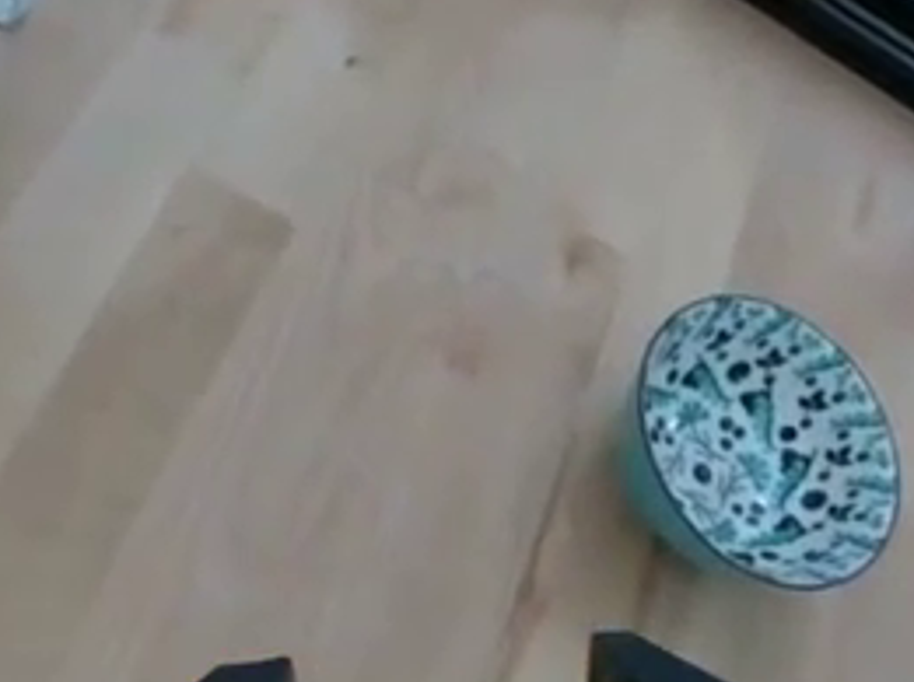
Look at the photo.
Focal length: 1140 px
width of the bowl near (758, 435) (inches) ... 4.2
